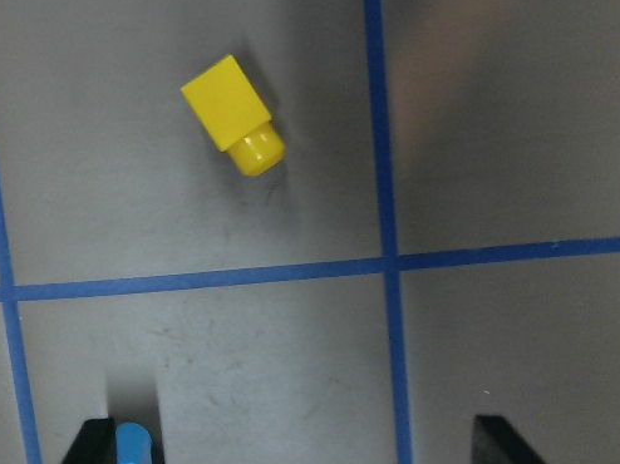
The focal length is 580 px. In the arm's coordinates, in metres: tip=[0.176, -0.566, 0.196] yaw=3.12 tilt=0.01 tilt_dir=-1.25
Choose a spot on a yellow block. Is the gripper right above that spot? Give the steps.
Yellow block: pixel (221, 97)
Spot straight below the gripper: (275, 275)
Offset right in the image ≈ -0.027 m
Offset up in the image ≈ 0.103 m
Image right, in the arm's axes = (cos(yaw), sin(yaw)) = (cos(3.12), sin(3.12)) = (-1.000, 0.022)
Image up, in the arm's axes = (-sin(yaw), cos(yaw)) = (-0.022, -1.000)
Move = offset right × image right + offset up × image up = -0.027 × (-1.000, 0.022) + 0.103 × (-0.022, -1.000) = (0.025, -0.104) m
New position = tip + move = (0.176, -0.566) + (0.025, -0.104) = (0.201, -0.670) m
Distance to move = √(0.025² + (-0.104)²) = 0.107 m
Lined up (within 0.02 m)? 0.107 ≥ 0.02, so no
